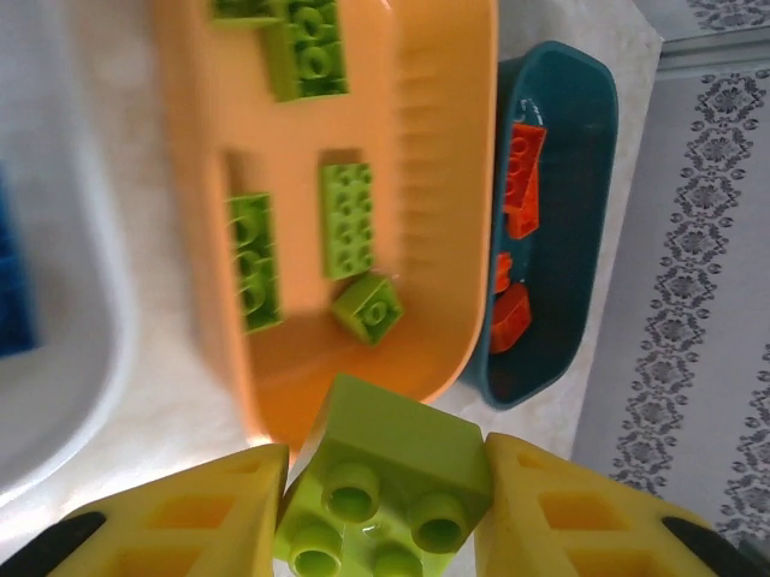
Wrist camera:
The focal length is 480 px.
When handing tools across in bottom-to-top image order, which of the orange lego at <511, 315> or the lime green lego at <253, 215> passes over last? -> the lime green lego
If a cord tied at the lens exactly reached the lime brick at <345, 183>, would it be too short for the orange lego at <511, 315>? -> yes
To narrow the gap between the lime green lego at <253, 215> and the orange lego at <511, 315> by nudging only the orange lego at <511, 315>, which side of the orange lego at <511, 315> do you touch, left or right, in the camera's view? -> right
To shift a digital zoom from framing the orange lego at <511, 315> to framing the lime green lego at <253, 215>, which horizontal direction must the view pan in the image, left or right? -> left
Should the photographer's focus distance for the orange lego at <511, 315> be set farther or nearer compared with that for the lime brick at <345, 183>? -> farther
